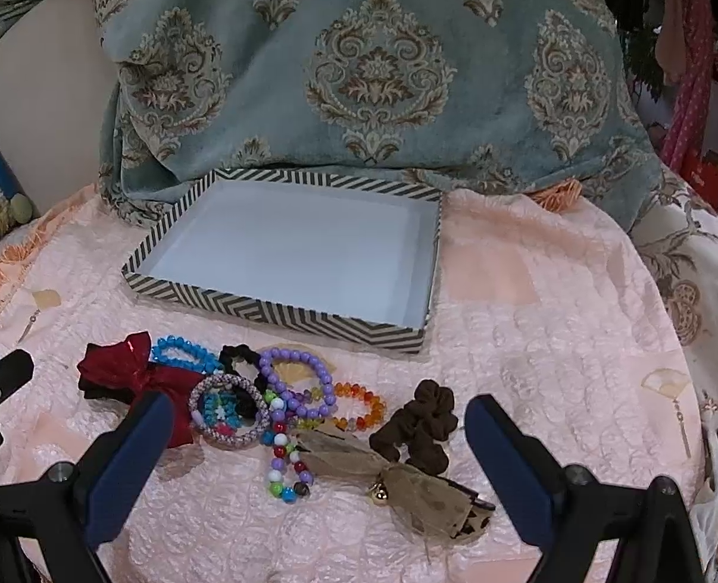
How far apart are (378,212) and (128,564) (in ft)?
1.49

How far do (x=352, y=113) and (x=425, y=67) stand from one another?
0.415 feet

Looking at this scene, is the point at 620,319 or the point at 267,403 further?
the point at 620,319

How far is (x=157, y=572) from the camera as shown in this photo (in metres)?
0.16

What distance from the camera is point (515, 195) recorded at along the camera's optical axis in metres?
0.45

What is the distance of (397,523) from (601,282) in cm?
36.1

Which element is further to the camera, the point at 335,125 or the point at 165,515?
the point at 335,125

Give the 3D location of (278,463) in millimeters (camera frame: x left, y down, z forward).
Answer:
(52, 118, 225)

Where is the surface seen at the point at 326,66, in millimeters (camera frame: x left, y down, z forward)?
(36, -309, 430)

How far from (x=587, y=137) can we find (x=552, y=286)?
12.17 inches

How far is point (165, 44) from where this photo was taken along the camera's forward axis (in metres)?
0.37

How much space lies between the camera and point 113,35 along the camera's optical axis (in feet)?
1.10

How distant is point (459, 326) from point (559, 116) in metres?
0.39

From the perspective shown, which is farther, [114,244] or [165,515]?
[114,244]

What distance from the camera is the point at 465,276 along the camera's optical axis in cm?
38.1

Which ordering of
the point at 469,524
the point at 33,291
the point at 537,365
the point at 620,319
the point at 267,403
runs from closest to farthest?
the point at 469,524 → the point at 267,403 → the point at 537,365 → the point at 620,319 → the point at 33,291

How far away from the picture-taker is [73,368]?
271 millimetres

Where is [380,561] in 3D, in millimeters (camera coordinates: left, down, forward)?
(-18, 164, 178)

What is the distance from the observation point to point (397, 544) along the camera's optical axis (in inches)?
7.35

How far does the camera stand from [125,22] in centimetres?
32.9

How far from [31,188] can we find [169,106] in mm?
512

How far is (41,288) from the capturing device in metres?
0.38

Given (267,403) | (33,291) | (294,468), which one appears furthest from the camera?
(33,291)
